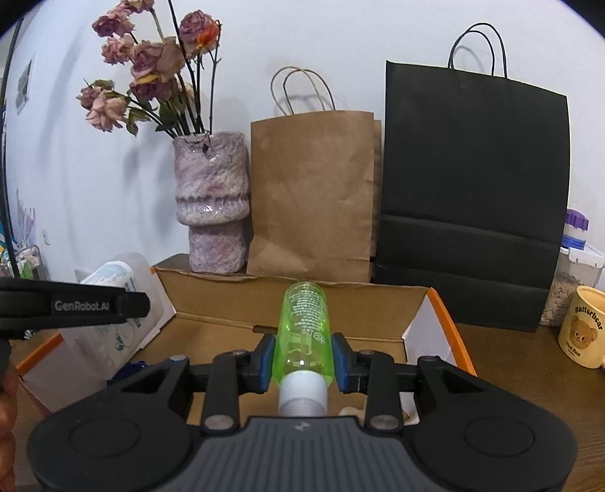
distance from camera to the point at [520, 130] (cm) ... 22.9
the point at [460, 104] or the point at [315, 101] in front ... point at [460, 104]
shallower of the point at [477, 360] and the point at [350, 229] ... point at [477, 360]
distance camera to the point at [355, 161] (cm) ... 37.5
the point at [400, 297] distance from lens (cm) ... 28.3
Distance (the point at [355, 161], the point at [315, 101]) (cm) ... 14.5
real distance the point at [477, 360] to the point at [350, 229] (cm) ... 24.8
